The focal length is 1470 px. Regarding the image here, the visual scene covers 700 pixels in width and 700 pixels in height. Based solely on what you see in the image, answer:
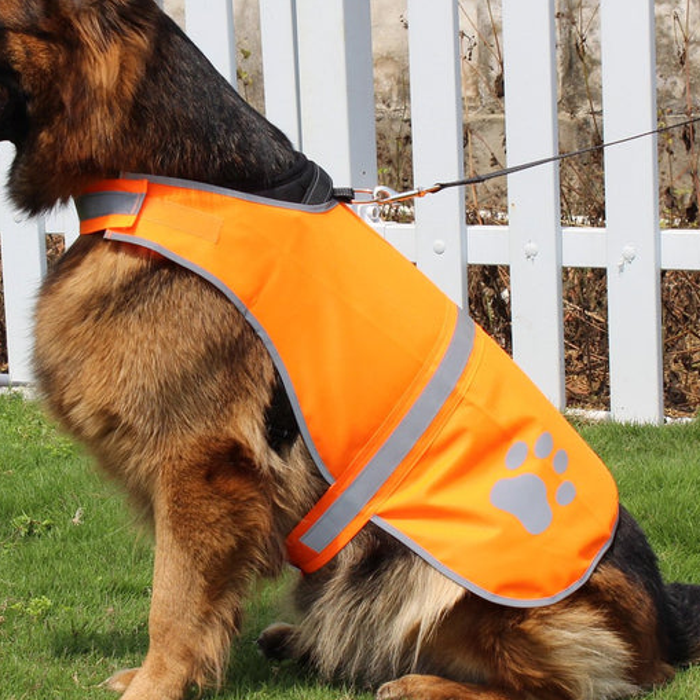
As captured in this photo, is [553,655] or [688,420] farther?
[688,420]

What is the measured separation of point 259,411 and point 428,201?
272cm

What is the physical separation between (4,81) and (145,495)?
3.42 feet

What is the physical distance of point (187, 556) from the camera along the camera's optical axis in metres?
3.39

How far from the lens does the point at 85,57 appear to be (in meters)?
3.35

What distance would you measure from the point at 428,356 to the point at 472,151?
601 centimetres

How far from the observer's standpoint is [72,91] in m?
3.37

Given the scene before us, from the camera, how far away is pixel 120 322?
3.39 meters

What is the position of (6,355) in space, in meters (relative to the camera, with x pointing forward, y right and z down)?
(7.30, -1.72, 0.03)

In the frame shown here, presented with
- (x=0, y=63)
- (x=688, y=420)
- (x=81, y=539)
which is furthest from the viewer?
(x=688, y=420)

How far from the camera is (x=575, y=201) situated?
23.9ft

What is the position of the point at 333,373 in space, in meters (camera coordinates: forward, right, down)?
(3.41, -0.04, 0.05)

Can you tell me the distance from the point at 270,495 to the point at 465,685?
65cm

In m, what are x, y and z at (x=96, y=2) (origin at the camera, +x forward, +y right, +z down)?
(3.33, -0.58, -0.80)

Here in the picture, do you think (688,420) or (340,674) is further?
(688,420)

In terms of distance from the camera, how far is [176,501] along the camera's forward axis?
339 centimetres

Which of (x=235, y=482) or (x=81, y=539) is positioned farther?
(x=81, y=539)

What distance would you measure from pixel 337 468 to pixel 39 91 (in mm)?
1119

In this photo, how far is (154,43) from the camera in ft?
11.2

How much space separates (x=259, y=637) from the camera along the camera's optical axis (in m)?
4.06

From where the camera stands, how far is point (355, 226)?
3.56m

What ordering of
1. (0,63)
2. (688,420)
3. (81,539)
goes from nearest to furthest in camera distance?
(0,63)
(81,539)
(688,420)

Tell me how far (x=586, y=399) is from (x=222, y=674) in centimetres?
341
